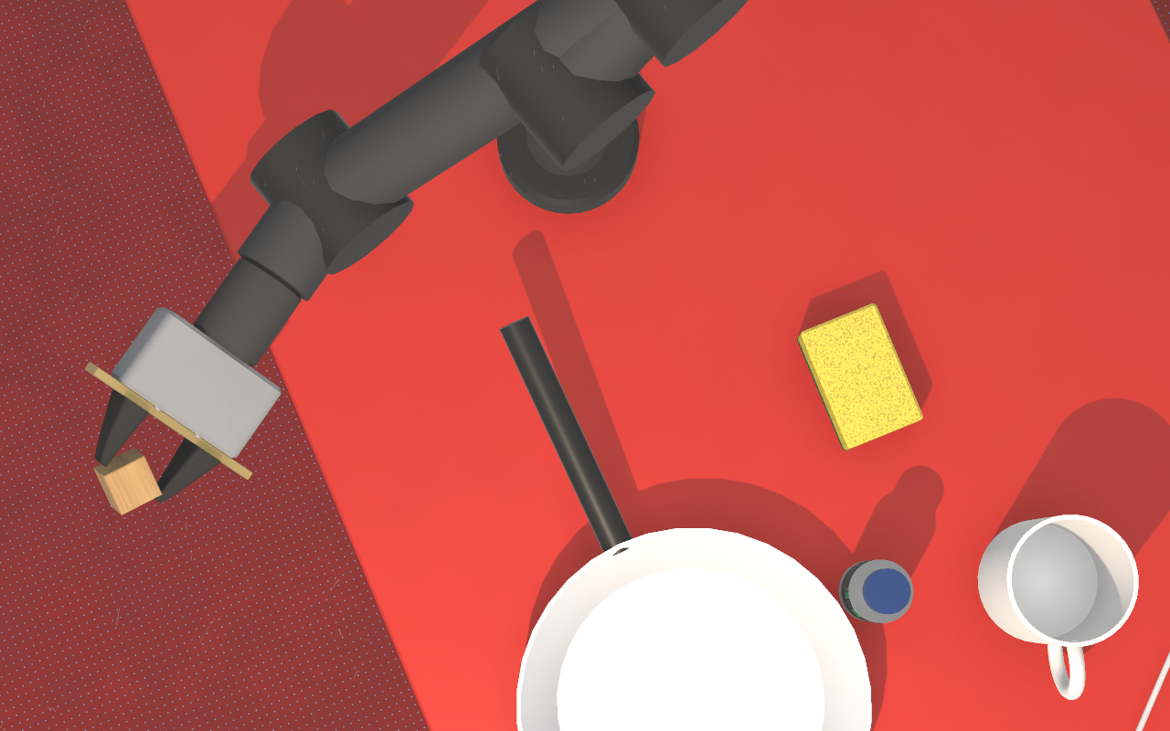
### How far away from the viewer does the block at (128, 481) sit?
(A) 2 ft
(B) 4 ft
B

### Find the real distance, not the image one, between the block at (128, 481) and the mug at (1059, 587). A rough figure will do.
2 ft

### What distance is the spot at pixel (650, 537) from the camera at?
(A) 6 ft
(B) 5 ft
B

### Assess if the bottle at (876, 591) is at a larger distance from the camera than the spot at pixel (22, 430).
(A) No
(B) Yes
A

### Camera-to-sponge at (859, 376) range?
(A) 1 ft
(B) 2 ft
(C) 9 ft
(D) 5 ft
D

